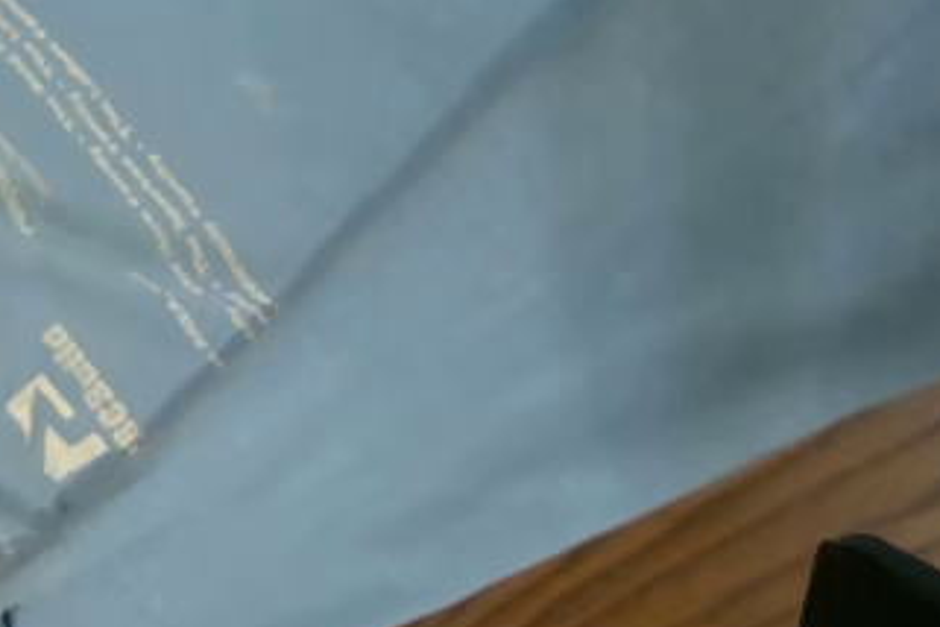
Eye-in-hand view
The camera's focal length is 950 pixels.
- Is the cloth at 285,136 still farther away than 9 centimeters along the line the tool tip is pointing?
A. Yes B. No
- A.
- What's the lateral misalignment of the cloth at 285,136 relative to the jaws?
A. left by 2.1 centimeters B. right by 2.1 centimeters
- A.
